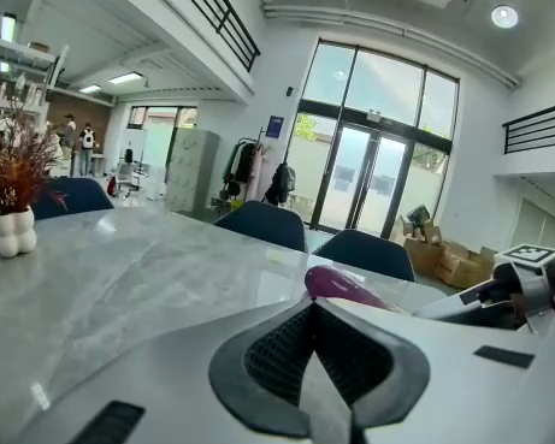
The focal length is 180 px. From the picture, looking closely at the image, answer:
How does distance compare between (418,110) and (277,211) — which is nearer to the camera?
(277,211)

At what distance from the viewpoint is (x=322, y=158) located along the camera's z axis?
3.387 m

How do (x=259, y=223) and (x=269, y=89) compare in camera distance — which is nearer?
(x=259, y=223)

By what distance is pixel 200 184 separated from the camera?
3.561m

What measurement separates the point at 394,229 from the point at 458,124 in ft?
8.797

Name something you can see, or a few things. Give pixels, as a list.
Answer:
- eggplant [336,286]

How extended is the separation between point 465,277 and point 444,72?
14.194ft

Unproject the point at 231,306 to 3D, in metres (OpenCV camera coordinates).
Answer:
(-0.078, 0.139, 0.291)

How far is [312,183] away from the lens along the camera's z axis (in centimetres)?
352.6

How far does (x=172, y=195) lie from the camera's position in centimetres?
364.0

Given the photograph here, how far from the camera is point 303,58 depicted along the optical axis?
2.896 meters

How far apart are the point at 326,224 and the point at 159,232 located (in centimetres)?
338.7

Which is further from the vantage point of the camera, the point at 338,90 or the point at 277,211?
the point at 338,90

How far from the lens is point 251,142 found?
123.51 inches

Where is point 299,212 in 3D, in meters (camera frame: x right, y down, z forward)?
(0.440, -0.196, 3.701)

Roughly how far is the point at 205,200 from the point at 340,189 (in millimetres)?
2847

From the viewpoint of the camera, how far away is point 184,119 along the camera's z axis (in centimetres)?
402.9

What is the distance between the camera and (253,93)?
10.696ft
